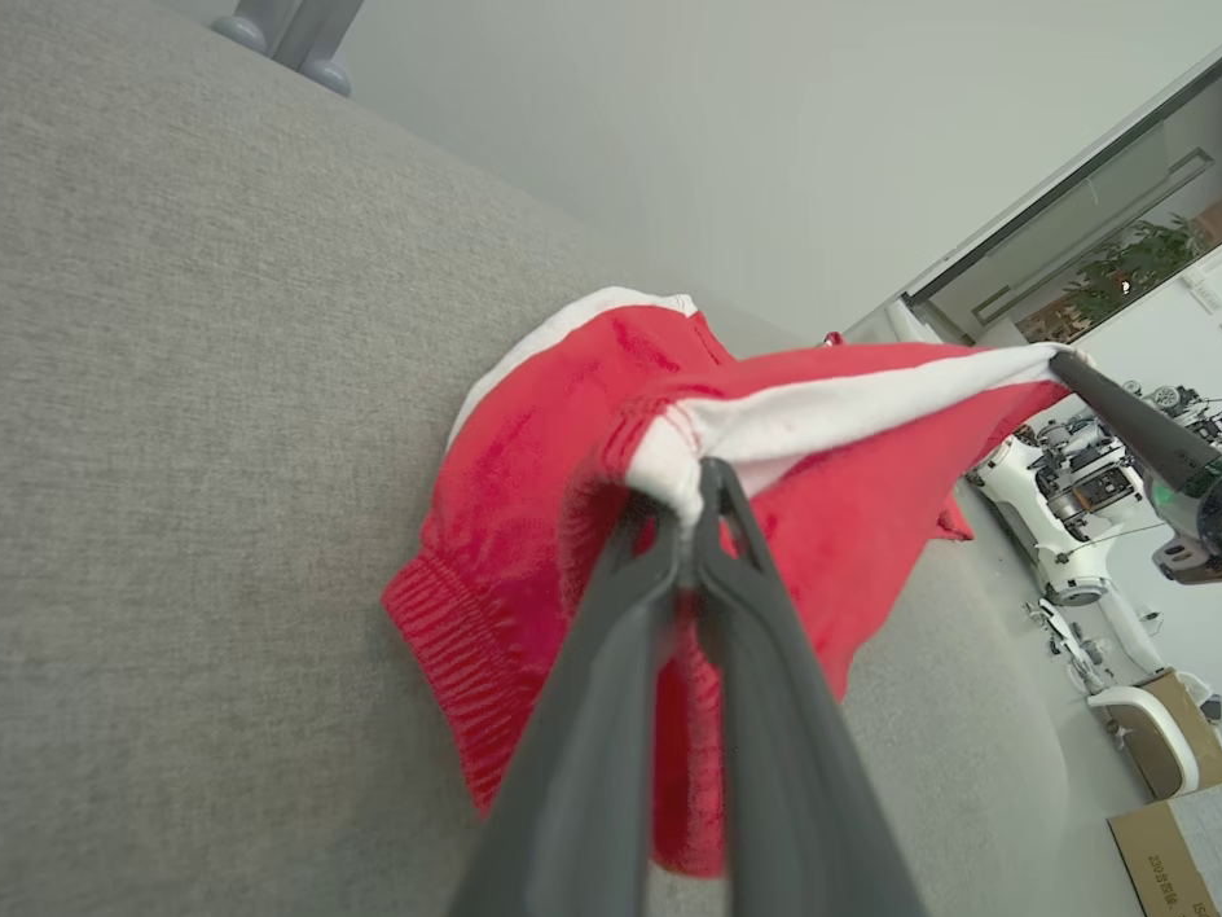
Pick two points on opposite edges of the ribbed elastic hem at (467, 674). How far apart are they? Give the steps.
Actual size ≈ 2.2 cm
Edges: (433, 690), (517, 651)
Size in the image = sqrt((517 - 433)^2 + (690 - 651)^2) = 93 px
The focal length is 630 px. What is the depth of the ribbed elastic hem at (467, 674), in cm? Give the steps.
Depth = focal length * actual size / size in the image = 630 * 2.2 / 93 = 14.9 cm
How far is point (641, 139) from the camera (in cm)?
71.9
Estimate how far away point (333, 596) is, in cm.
15.6
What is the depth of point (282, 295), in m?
0.195
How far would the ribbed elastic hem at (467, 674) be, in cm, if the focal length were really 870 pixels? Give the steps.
Depth = focal length * actual size / size in the image = 870 * 2.2 / 93 = 20.6 cm
